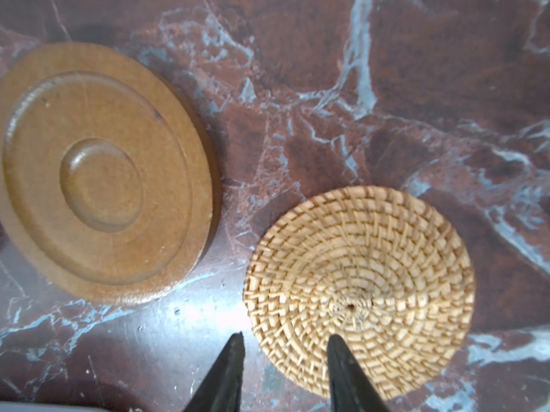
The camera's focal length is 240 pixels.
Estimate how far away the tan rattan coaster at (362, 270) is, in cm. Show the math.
True size ≈ 10.2 cm
Edges: (244, 288), (474, 296)
Apparent size = sqrt((474 - 244)^2 + (296 - 288)^2) = 230 px
Depth = focal length * true size / apparent size = 240 * 10.2 / 230 = 10.6 cm
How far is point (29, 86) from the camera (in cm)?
10.1
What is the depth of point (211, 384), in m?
0.067
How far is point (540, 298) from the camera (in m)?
0.109
